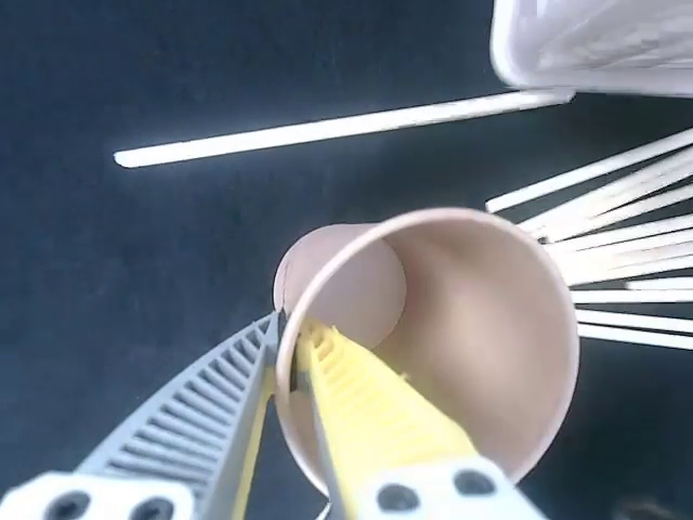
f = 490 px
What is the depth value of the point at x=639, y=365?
24.8 cm.
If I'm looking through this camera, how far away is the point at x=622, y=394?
25.1 cm.
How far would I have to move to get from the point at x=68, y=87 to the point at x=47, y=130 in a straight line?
2.4 cm.
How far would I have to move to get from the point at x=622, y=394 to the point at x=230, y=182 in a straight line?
22.4 cm.
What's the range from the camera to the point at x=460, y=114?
22.7 cm.
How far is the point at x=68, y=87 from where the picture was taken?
23.3 cm.
